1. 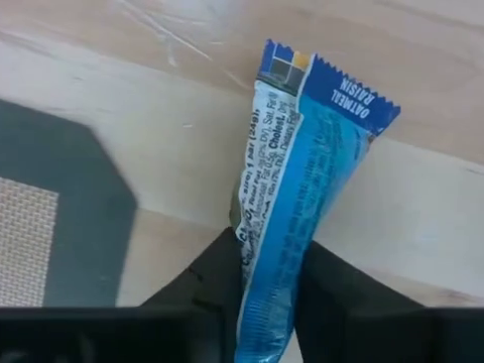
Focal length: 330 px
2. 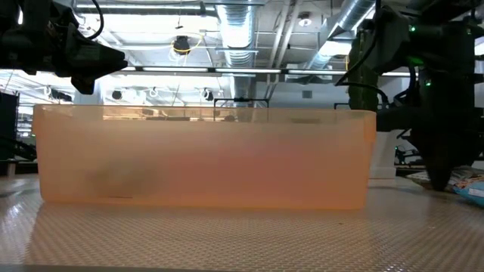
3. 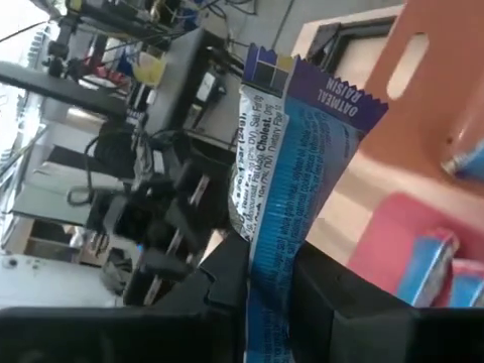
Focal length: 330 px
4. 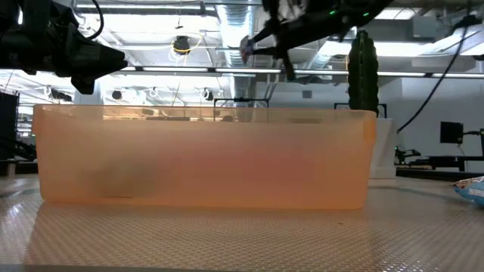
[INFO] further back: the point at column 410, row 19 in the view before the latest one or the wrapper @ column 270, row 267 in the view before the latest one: The point at column 410, row 19 in the view before the latest one.
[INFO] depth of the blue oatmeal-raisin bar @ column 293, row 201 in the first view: 8.0cm.
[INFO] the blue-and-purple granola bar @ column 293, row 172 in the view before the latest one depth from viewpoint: 8.4cm.
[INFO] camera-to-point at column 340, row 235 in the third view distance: 43.6cm.
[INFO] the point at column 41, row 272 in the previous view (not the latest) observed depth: 375.6cm.
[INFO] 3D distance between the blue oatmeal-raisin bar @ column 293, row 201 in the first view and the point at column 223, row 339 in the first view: 3.5cm.
